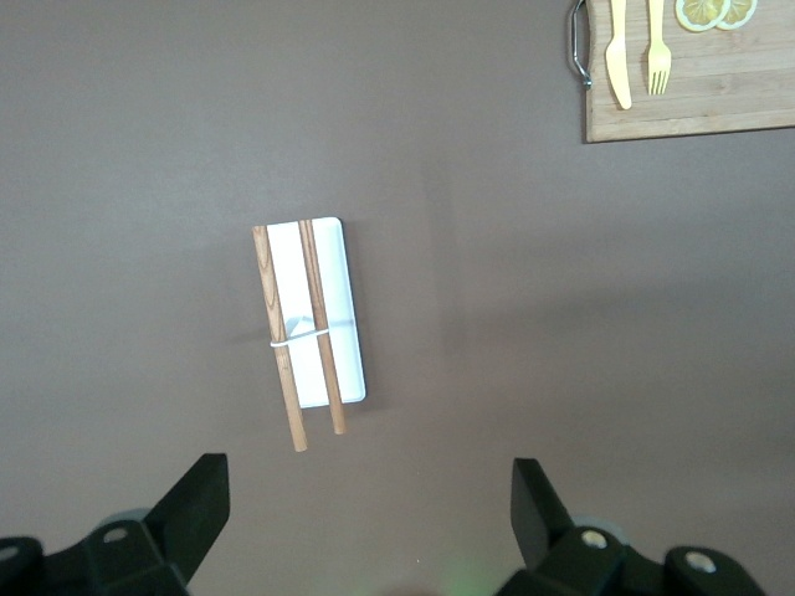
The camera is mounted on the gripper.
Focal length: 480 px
(1) From this vantage point, how far off is the wooden stick located at column 261, row 232, in mm?
Solution: 473 millimeters.
(2) Could you tell me how far to the left or right the wooden stick located at column 261, row 232 is from the fingers, in mm?
Solution: Left: 128 millimeters.
